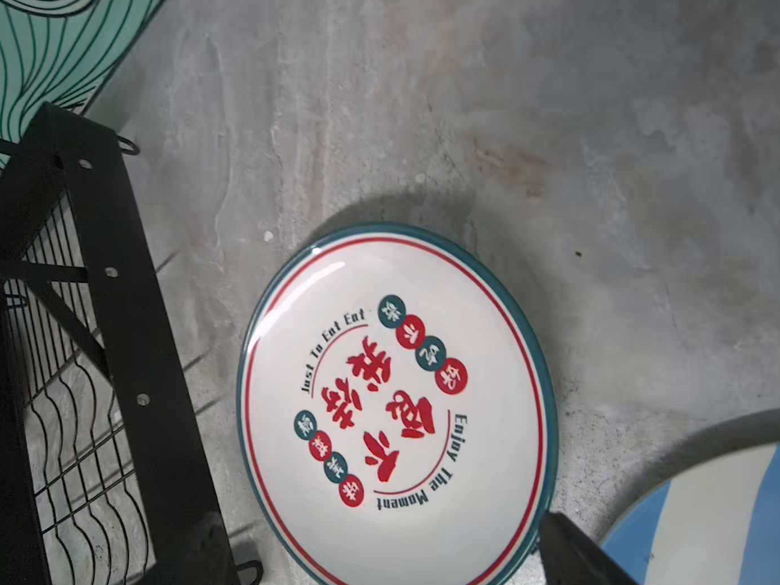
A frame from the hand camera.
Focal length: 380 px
> What forward distance along the tool axis separates the fingertips from the plate near 396,403? Roughly is fine.
0.12 m ahead.
> How far left or right of the fingertips is the plate near 396,403? Roughly is fine.
Best guess: 0.01 m right.
